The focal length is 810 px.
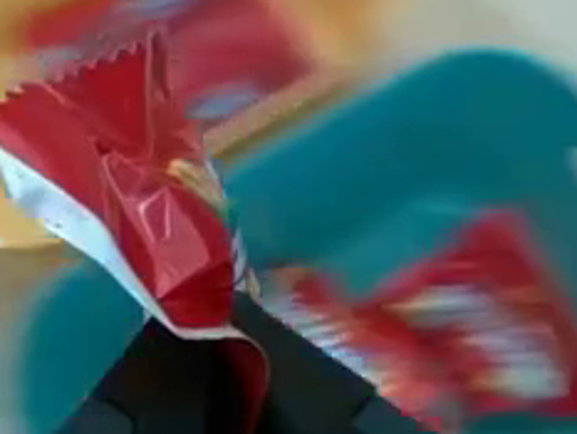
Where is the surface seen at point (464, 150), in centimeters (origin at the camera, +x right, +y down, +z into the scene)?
(6.1, -2.4, 30.5)

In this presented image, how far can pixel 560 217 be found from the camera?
0.295 m

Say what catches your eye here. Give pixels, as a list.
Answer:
- red candy packet (130, 194)

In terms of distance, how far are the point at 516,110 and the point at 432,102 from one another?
0.027 meters

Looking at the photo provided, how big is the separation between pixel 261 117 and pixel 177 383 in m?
0.229

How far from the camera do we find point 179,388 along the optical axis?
0.246 feet

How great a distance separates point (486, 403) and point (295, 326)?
0.221 feet

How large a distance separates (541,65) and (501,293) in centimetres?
8.1

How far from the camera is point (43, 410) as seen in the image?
0.779ft

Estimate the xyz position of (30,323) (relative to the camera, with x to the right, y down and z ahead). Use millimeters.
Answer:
(-78, 33, 236)

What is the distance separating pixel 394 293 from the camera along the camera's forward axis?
0.303 metres

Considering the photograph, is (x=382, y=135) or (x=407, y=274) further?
(x=407, y=274)

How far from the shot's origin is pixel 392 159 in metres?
0.298

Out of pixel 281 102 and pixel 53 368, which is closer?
pixel 53 368

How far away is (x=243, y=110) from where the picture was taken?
1.117 feet

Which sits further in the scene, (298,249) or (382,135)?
(298,249)

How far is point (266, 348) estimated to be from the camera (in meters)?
0.086

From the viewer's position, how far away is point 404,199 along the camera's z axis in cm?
32.2
